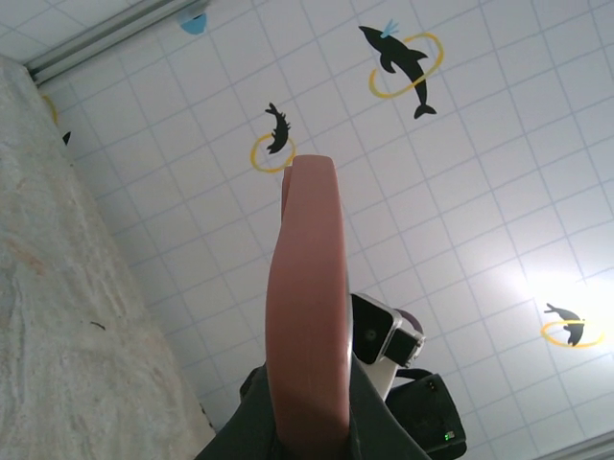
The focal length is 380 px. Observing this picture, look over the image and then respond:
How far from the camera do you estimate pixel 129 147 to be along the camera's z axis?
0.66 metres

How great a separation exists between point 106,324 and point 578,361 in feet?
2.66

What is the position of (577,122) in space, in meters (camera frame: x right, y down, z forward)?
(0.463, -0.187, 0.635)

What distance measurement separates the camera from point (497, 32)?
0.62 metres

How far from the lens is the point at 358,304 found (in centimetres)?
27.7

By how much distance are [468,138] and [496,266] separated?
23.4cm

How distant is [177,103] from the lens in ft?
2.13

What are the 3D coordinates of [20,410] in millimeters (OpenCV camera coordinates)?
(-269, 168, 350)

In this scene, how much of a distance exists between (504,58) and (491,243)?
315mm

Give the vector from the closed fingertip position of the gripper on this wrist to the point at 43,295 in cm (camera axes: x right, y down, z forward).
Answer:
(-30.6, 4.1, 33.6)

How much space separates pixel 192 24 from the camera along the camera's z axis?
2.071 feet

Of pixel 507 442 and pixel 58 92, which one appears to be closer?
pixel 58 92

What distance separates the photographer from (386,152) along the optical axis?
2.138 feet

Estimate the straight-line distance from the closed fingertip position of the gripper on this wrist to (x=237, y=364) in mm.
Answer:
666

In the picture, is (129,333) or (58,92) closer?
(129,333)

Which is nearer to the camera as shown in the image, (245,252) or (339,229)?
(339,229)

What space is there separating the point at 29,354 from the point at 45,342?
2.5 centimetres

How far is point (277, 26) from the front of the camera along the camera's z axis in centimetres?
62.8

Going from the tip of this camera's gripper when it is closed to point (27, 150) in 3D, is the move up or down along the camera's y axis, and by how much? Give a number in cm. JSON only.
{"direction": "up", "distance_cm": 14.3}

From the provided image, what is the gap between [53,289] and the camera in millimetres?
448

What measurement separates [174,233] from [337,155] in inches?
12.76

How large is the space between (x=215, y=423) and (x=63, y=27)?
0.73 meters

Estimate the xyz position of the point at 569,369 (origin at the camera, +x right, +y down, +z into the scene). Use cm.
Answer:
(49.3, 25.8, 69.6)

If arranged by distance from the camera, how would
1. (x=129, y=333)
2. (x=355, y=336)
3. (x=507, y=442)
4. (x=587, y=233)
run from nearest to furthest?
(x=355, y=336) → (x=129, y=333) → (x=587, y=233) → (x=507, y=442)

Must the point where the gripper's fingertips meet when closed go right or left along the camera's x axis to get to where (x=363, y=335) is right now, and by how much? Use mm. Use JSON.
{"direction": "right", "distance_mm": 40}

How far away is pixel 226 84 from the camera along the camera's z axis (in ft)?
2.11

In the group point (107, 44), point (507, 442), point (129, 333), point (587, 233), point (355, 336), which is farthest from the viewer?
point (507, 442)
